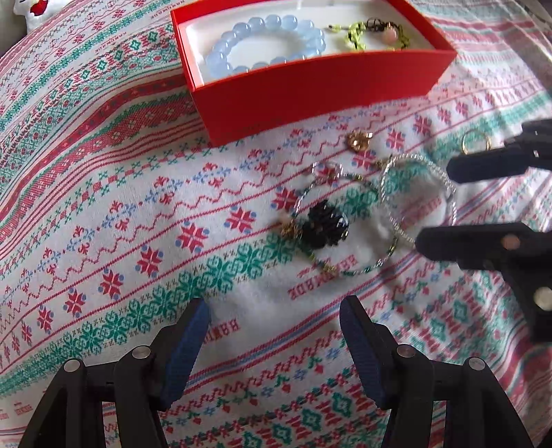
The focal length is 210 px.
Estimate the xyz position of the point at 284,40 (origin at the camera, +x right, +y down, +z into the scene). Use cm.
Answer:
(0.5, -12.7, 13.0)

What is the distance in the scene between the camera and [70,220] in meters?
0.132

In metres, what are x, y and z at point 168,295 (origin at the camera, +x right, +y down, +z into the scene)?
(-0.062, 0.037, 0.130)

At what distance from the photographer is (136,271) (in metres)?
0.131

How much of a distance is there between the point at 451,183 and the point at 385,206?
62mm

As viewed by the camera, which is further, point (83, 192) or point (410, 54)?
point (83, 192)

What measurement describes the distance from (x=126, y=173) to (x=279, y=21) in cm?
15.4

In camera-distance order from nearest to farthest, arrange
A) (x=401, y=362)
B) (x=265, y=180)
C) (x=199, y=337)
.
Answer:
(x=401, y=362), (x=199, y=337), (x=265, y=180)

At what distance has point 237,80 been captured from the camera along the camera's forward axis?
0.355 ft

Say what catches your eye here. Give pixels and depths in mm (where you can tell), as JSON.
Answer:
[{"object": "green bead bracelet", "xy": [373, 32]}, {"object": "red box", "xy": [310, 92], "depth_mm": 136}, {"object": "black charm", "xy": [324, 224], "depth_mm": 137}, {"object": "clear crystal bracelet", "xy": [419, 196]}, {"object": "blue bead bracelet", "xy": [266, 42]}]

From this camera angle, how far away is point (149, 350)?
0.235 ft

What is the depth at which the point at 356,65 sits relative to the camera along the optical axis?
0.119 metres

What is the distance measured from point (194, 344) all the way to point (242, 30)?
18.8 centimetres

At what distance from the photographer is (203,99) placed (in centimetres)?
11.2

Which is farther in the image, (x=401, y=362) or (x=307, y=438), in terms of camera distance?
(x=307, y=438)

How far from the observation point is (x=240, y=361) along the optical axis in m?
0.126

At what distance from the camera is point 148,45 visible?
16.5 cm

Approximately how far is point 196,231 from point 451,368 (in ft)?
0.472
